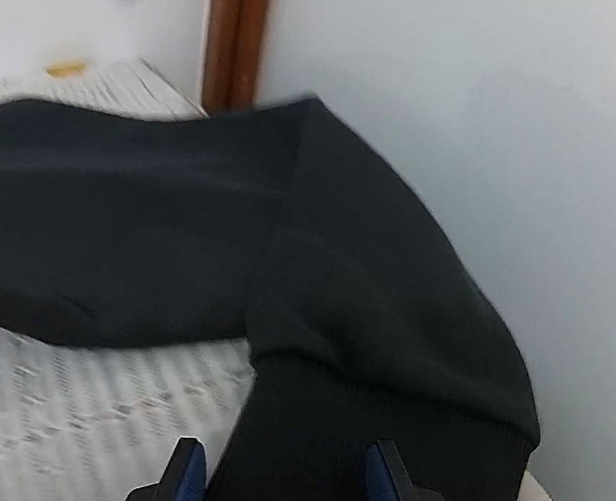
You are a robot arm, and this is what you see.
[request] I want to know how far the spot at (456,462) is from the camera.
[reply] 11.3 centimetres
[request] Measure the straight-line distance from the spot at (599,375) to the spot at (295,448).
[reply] 20.3 centimetres
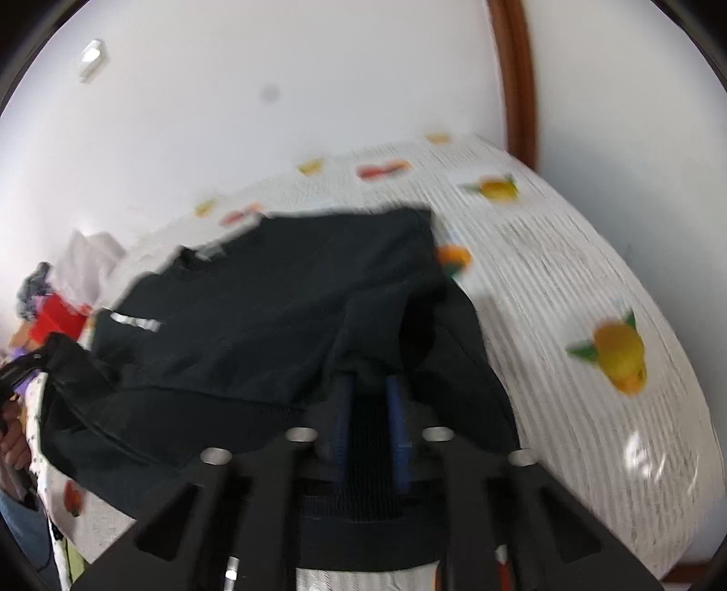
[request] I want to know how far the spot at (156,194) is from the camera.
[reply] 46.5 centimetres
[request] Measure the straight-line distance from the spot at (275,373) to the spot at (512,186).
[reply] 33.8 centimetres
